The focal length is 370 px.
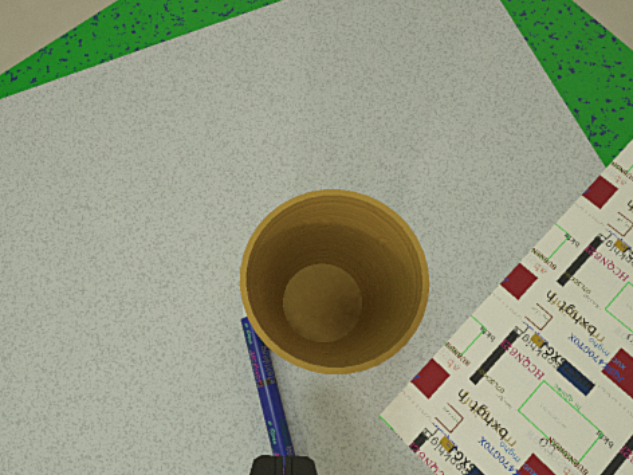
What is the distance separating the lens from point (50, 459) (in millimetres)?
217

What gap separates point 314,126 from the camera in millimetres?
298

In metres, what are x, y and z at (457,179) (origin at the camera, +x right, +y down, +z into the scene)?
(0.102, -0.041, 0.289)

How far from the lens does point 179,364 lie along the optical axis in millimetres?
240

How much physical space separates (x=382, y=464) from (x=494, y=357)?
0.331 feet

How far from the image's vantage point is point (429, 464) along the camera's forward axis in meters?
0.229

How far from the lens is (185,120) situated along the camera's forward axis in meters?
0.296

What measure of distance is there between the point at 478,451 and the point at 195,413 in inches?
7.17

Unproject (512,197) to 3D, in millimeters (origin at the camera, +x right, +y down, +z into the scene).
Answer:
(140, -27, 286)

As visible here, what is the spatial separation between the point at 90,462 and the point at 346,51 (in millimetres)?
354

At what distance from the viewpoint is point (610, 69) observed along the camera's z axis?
1.058 feet

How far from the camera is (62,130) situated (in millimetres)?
289

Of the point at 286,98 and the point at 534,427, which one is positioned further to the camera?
the point at 286,98

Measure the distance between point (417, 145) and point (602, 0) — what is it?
131.9 cm

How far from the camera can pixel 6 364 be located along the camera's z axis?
23.4 cm
